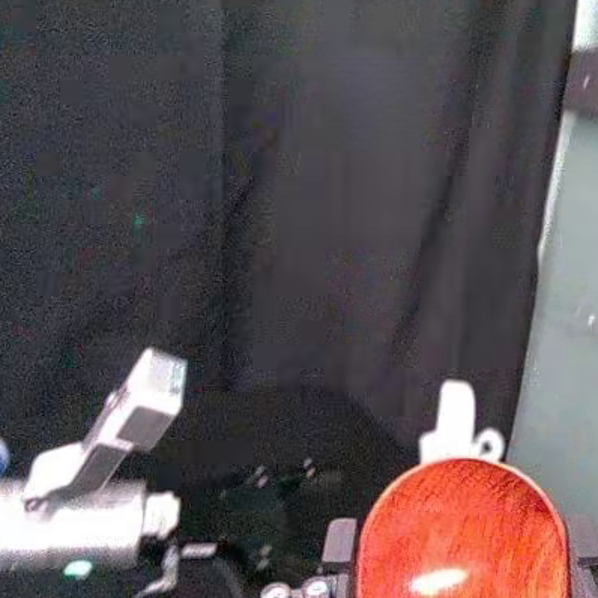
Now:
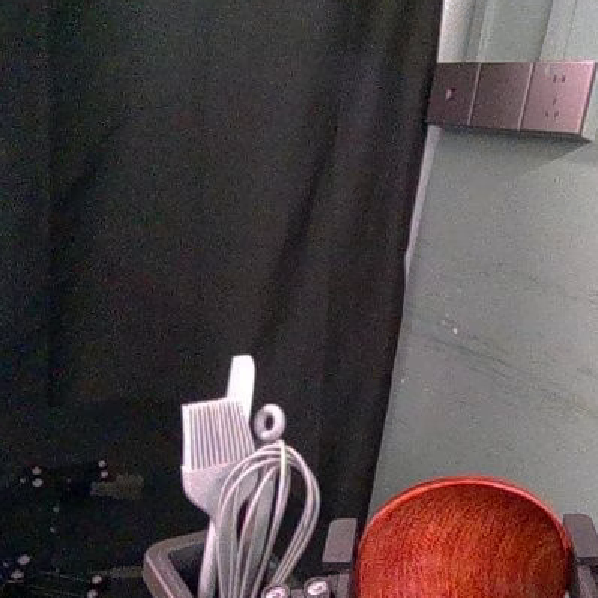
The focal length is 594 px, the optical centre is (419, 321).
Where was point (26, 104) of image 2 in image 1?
[201, 126]
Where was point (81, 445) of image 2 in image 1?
[254, 430]
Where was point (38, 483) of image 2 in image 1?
[262, 481]
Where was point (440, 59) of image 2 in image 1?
[577, 44]
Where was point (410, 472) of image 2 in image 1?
[542, 462]
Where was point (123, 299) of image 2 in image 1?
[282, 296]
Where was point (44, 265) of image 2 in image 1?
[217, 269]
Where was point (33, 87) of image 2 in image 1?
[207, 110]
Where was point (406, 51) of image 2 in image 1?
[541, 41]
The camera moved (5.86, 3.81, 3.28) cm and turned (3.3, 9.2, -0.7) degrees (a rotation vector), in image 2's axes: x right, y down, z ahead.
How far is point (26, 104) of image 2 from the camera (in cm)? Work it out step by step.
Same point in image 1: (201, 126)
Lens distortion: too large to triangulate
Depth ≈ 65.1 cm
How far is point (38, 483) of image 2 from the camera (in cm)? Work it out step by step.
Same point in image 1: (262, 481)
Lens distortion: small
Without the rotation = (262, 481) rotated by (-3.3, -9.2, 0.7) degrees = (148, 526)
Shift in x = 148 − 38 = 110 px
Pixels from centre = 148 − 419 = -271 px
Depth = (focal length × move right − pixels from centre × move ahead) ÷ shift = (594 × 5.86 − (-271) × 3.28) ÷ 110 = (3480.84 − (-888.88)) ÷ 110 = 4369.72 ÷ 110 = 39.7 cm
